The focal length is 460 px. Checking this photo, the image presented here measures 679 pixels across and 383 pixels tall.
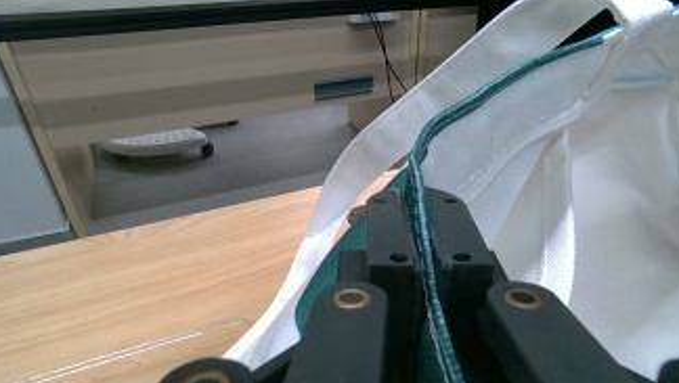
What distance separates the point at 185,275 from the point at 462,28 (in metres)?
1.46

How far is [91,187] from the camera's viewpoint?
170.2cm

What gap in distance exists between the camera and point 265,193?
5.523 feet

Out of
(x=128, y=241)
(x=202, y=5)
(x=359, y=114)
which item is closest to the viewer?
(x=128, y=241)

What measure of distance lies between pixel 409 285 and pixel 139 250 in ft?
1.40

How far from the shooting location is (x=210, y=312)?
37.6cm

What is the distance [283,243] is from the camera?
45.4cm

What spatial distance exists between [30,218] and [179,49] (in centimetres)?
64.7

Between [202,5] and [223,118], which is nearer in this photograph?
[202,5]

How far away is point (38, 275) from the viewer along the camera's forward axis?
0.42 metres

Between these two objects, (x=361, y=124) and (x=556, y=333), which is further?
(x=361, y=124)

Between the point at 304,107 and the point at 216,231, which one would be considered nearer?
the point at 216,231

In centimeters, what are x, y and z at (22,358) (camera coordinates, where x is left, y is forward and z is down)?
(23.3, 34.3, 12.3)

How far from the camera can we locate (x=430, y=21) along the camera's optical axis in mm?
1539

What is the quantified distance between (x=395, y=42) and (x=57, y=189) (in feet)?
3.70

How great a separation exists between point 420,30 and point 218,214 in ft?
4.11

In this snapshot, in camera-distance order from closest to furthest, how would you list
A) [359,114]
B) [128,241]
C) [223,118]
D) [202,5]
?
1. [128,241]
2. [202,5]
3. [223,118]
4. [359,114]

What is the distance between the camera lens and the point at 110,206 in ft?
5.38

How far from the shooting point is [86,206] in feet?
5.17

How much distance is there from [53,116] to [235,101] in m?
0.49

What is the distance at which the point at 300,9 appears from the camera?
1.11m

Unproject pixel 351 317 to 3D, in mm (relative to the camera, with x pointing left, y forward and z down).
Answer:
(-2, 68, 19)

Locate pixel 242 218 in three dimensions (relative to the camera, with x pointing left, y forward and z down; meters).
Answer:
(0.103, 0.493, 0.029)
